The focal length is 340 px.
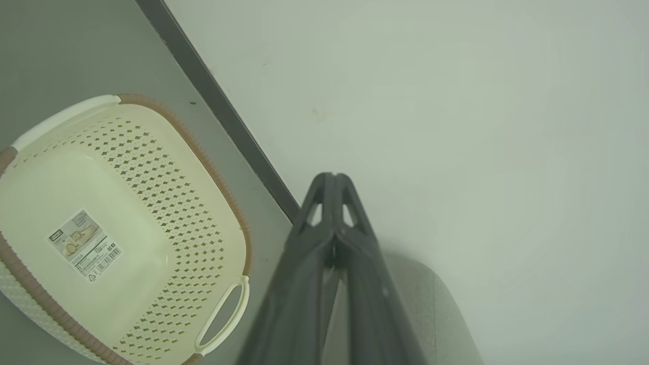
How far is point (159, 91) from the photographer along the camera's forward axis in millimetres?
619

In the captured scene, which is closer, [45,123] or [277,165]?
[45,123]

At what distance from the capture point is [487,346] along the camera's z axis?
0.959 m

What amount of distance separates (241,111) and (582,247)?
2.518ft

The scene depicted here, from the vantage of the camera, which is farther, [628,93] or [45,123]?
[628,93]

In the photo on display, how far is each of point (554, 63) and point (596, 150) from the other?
182 mm

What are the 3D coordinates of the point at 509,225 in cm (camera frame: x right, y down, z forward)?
(39.1, 9.2, 69.8)

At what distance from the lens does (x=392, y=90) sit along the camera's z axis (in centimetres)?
59.6

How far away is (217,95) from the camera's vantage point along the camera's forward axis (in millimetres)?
696

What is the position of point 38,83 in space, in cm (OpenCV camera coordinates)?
(-39.3, -13.6, 44.5)

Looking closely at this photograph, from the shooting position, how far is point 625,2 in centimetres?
42.7

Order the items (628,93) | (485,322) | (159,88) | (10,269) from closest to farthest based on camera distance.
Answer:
(10,269) → (628,93) → (159,88) → (485,322)

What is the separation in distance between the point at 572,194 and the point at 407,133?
33.1cm

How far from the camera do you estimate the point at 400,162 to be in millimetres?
681

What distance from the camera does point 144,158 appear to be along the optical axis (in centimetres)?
48.5

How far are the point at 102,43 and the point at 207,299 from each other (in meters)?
0.449

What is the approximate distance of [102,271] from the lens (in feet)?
1.531

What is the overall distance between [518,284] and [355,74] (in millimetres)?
626

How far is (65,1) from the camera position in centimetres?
49.8

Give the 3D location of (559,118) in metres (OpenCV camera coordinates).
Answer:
(0.395, -0.107, 0.545)

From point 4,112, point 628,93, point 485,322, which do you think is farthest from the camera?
point 485,322

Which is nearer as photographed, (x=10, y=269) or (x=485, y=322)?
(x=10, y=269)

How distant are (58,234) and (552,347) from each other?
3.716 ft
